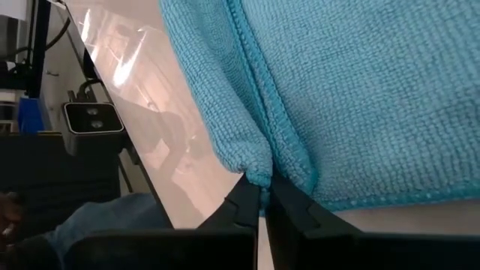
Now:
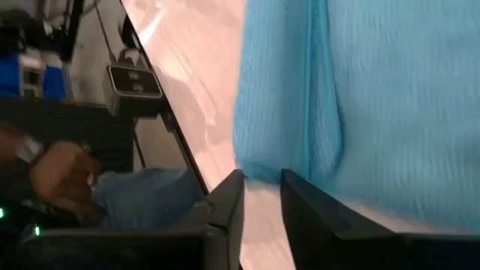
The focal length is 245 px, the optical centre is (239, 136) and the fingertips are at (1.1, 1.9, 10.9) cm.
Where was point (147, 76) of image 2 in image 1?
[106, 110]
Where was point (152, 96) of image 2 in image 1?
[112, 130]
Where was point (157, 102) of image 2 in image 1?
[119, 135]
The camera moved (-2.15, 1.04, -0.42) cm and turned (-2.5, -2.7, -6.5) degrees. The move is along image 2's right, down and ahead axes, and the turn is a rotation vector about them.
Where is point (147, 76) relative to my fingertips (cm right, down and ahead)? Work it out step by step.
In image 1: (106, 110)
Lens distortion: small
Without the rotation = (106, 110) rotated by (2.5, 2.7, 6.5) degrees = (124, 86)
Shift in x = 124 - 147 = -23 px
Pixels from centre = 124 - 239 = -115 px
Depth = (focal length * move right - pixels from centre * move ahead) / shift = (245 * (-2.15) - (-115) * (-0.42)) / (-23) = (-526.75 - 48.3) / (-23) = -575.05 / (-23) = 25.0 cm
Right of the camera = (x - centre x) * depth / focal length = (147 - 239) * 25.0 / 245 = -9.4 cm
Down from the camera = (y - centre y) * depth / focal length = (76 - 136) * 25.0 / 245 = -6.1 cm
From the fingertips = (right, down, depth) - fingertips = (-9.4, -6.1, 25.0) - (1.1, 1.9, 10.9) = (-10.5, -8.0, 14.1) cm
If I closed now, would that point be between the fingertips? no
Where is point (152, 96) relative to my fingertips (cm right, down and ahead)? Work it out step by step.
In image 1: (112, 130)
Lens distortion: small
Without the rotation = (112, 130) rotated by (2.5, 2.7, 6.5) degrees = (128, 106)
Shift in x = 128 - 152 = -24 px
Pixels from centre = 128 - 239 = -111 px
Depth = (focal length * move right - pixels from centre * move ahead) / shift = (245 * (-2.15) - (-111) * (-0.42)) / (-24) = (-526.75 - 46.62) / (-24) = -573.37 / (-24) = 23.9 cm
Right of the camera = (x - centre x) * depth / focal length = (152 - 239) * 23.9 / 245 = -8.5 cm
Down from the camera = (y - centre y) * depth / focal length = (96 - 136) * 23.9 / 245 = -3.9 cm
From the fingertips = (right, down, depth) - fingertips = (-8.5, -3.9, 23.9) - (1.1, 1.9, 10.9) = (-9.6, -5.8, 13.0) cm
If I closed now, would that point be between the fingertips? no
